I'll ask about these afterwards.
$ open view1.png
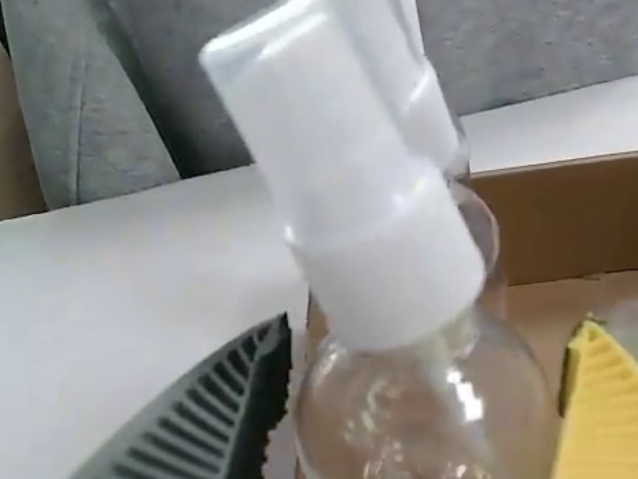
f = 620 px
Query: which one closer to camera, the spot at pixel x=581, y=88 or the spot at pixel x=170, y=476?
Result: The spot at pixel x=170, y=476
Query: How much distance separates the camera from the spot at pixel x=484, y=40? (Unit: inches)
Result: 15.3 inches
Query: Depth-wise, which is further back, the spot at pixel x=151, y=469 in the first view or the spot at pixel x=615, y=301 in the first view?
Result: The spot at pixel x=615, y=301 in the first view
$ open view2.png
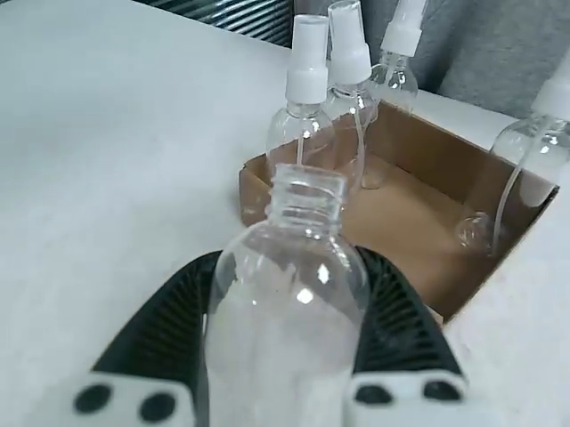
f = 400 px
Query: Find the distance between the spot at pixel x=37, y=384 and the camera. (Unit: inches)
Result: 8.6 inches
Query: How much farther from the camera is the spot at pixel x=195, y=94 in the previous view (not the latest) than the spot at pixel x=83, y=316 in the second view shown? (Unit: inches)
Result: 5.9 inches
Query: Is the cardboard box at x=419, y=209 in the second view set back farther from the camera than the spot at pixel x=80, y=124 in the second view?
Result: No
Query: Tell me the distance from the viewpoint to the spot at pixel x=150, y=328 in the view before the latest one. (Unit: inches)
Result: 11.8 inches
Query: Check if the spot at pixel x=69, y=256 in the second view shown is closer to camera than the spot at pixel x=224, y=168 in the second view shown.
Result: Yes
